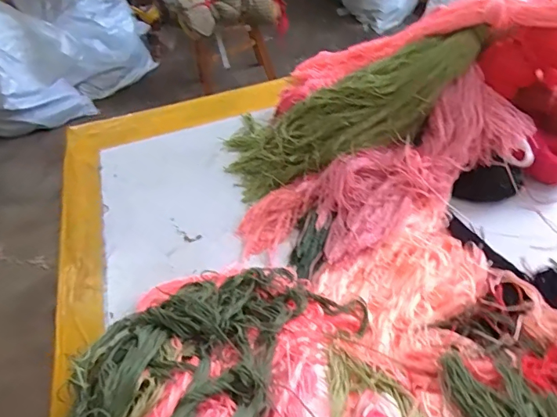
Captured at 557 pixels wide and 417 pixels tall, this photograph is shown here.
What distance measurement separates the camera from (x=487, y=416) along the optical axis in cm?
28.3

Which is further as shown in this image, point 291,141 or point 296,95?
point 296,95

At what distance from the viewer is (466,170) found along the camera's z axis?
504mm

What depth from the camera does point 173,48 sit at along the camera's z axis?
2.305m

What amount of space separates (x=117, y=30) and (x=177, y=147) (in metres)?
1.634

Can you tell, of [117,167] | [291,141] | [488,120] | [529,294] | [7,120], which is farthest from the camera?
[7,120]

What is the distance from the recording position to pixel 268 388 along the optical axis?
34.5 centimetres

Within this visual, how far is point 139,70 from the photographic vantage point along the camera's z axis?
216.9 cm

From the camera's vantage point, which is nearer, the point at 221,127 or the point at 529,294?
the point at 529,294

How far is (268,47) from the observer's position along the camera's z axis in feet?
6.602

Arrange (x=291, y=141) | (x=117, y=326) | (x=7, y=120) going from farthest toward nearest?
(x=7, y=120)
(x=291, y=141)
(x=117, y=326)

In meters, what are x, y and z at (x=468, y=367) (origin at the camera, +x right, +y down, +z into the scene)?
(0.147, 0.123, 0.329)

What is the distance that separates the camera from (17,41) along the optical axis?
1627mm

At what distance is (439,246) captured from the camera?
46.9 centimetres

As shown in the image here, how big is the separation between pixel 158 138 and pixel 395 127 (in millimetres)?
373

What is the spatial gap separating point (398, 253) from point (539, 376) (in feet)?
0.574

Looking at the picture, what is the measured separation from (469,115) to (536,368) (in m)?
0.283

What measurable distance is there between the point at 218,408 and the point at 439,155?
353 millimetres

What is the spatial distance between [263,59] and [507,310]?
5.990 feet

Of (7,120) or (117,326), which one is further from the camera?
(7,120)

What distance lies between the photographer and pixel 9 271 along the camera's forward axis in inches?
58.43

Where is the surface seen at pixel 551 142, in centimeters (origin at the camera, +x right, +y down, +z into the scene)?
(33.3, -8.0, 50.0)

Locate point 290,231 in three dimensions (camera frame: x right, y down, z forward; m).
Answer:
(0.016, 0.027, 0.520)
